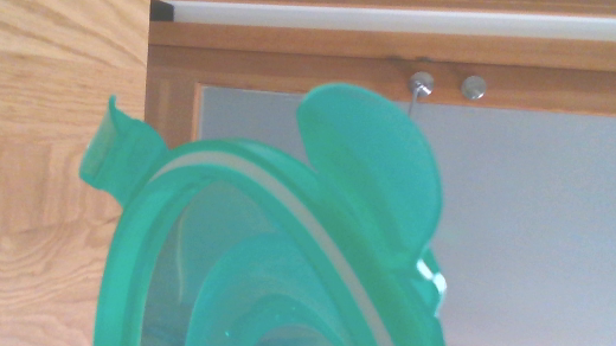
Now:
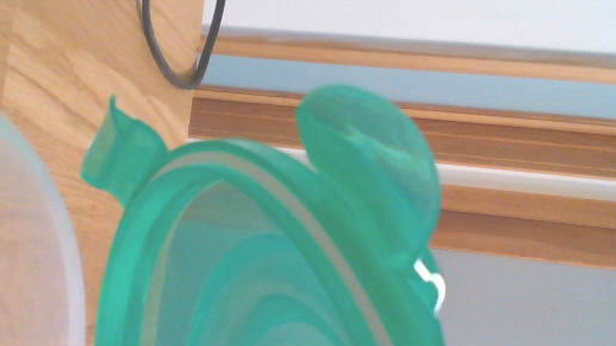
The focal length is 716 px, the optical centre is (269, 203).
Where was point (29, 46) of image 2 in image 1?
out of view
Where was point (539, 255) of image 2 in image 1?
out of view
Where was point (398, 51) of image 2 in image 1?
out of view
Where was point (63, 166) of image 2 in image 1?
out of view
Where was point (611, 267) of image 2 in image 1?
out of view
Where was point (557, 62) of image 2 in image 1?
out of view
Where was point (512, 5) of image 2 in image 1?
out of view
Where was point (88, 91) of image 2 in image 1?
out of view
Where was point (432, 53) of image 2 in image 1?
out of view
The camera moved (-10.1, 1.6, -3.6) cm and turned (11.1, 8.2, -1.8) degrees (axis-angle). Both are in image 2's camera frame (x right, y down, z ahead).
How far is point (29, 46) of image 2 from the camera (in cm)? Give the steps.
Same point in image 1: out of view, so can't triangulate
Depth by eye ≈ 34.9 cm
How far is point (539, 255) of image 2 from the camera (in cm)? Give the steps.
Same point in image 1: out of view, so can't triangulate
Depth by eye ≈ 187.0 cm
